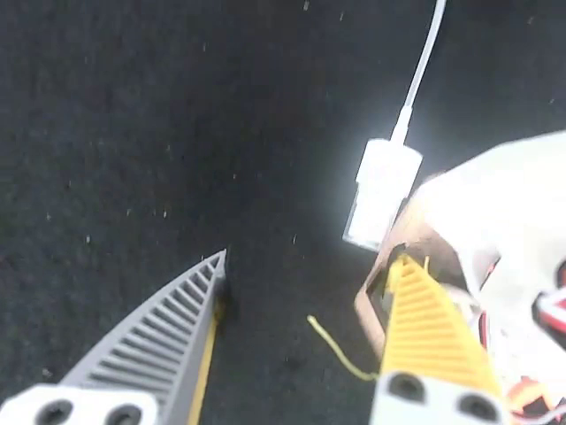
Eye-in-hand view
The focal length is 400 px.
[request] What is the depth value of the spot at (502, 248)? A rough figure will do.
[reply] Roughly 14 centimetres
[request] At what distance from the camera does the spot at (485, 364) appear? A rough figure will do.
[reply] Roughly 8 centimetres
[request] From this vantage point, how far off is the spot at (164, 277)? A rough figure will do.
[reply] Roughly 17 centimetres
[request] which one is more distant the spot at (60, 81) or the spot at (165, 336)
[reply] The spot at (60, 81)
